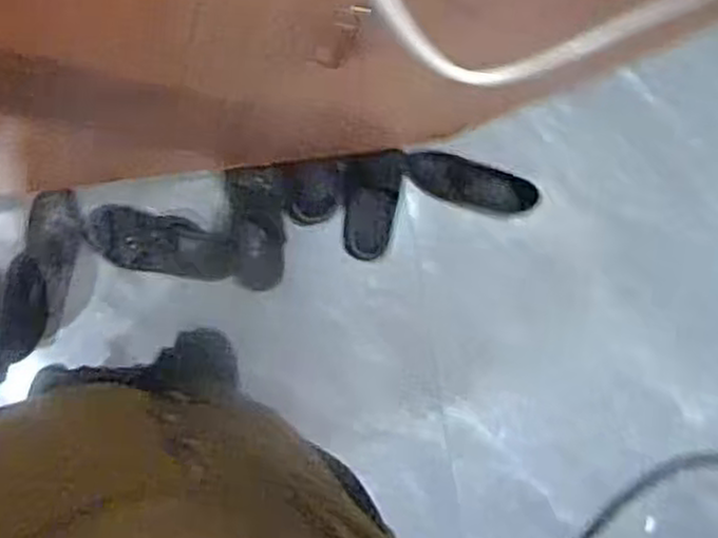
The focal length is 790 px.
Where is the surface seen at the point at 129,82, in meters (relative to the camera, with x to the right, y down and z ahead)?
(-0.416, -0.337, 1.365)

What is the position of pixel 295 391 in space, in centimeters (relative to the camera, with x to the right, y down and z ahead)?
(-12.8, 22.3, 153.1)

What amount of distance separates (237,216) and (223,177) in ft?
0.26

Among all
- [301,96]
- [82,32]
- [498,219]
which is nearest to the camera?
[82,32]

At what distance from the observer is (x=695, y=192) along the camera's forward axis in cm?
172.4

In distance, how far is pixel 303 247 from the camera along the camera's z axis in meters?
1.51

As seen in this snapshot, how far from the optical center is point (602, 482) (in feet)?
5.44

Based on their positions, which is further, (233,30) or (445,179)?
(445,179)

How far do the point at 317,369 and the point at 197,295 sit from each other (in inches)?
10.36

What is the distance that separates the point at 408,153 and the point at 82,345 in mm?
705

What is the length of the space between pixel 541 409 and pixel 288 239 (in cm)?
57.5

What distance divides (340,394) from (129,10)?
2.646ft

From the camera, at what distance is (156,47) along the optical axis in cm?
135.1

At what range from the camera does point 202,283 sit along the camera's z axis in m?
1.47

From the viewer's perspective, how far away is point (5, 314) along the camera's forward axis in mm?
1189

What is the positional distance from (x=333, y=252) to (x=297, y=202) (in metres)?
0.12

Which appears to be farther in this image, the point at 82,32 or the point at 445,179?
the point at 445,179

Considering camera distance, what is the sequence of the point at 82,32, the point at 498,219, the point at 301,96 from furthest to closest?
the point at 498,219, the point at 301,96, the point at 82,32

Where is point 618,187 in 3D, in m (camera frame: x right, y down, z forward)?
(0.489, -0.171, 1.673)

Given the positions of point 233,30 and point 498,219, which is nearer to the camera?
point 233,30

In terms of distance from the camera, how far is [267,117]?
56.73 inches

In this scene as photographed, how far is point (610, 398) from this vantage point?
1.71m

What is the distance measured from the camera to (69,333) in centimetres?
139.8
